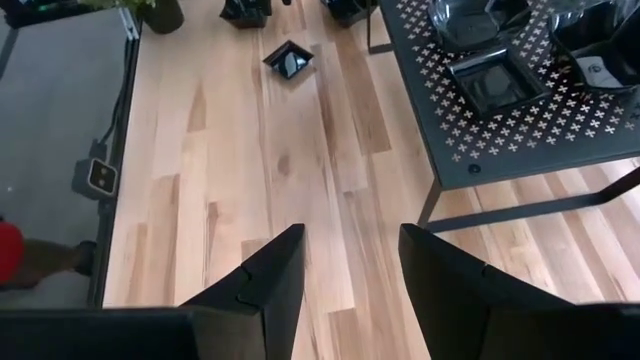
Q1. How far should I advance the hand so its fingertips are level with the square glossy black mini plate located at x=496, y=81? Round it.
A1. roughly 8 in

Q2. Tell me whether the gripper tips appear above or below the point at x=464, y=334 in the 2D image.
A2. above

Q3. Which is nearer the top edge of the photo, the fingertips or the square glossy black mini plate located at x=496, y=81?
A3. the square glossy black mini plate located at x=496, y=81

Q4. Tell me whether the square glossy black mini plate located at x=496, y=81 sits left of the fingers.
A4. no

